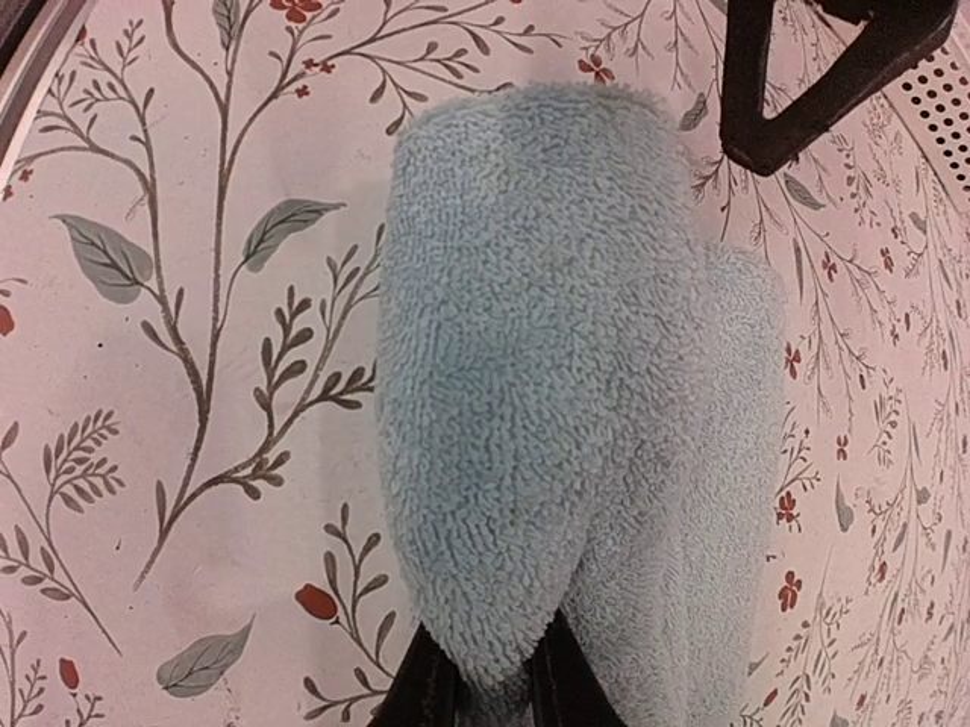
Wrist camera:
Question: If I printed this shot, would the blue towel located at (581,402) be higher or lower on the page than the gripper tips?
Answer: higher

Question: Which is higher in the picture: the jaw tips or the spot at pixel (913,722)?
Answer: the jaw tips

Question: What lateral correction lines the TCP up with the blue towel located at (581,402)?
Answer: 1.3 cm to the right

